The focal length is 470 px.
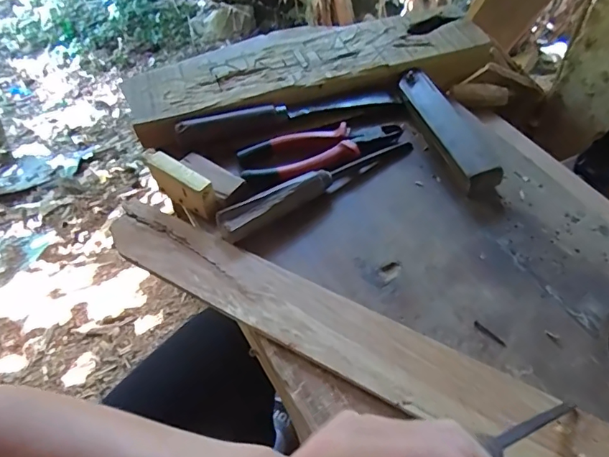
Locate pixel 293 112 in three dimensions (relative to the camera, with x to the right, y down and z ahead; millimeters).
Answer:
(-13, -138, 560)

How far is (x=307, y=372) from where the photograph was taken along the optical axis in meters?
0.386

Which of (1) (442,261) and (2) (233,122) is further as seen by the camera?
(2) (233,122)

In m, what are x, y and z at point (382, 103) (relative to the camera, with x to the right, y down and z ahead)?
(0.094, -0.151, 0.568)

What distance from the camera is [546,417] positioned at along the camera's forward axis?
315 millimetres

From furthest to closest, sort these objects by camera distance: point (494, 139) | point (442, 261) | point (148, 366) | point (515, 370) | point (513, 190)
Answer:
1. point (148, 366)
2. point (494, 139)
3. point (513, 190)
4. point (442, 261)
5. point (515, 370)

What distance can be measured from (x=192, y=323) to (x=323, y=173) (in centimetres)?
28.1

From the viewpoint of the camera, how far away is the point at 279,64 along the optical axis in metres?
0.593

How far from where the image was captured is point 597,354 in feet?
1.242

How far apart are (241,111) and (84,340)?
1.023 metres

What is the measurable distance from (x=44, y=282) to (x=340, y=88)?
4.695 ft

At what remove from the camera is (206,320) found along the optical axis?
62.8 cm

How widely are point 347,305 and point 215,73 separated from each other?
34.5 cm

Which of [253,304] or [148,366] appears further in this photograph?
[148,366]

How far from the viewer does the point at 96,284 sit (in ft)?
5.025

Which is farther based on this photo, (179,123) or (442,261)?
(179,123)

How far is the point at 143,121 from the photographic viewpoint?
54.0 cm

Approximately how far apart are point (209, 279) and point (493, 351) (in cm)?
25.3

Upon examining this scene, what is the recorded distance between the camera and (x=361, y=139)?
0.530 meters

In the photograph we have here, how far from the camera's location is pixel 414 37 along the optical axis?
61.6cm

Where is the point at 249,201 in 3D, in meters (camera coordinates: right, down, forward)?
(-0.055, -0.027, 0.468)

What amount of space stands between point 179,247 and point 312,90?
0.833ft

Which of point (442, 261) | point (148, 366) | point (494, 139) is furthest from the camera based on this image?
point (148, 366)
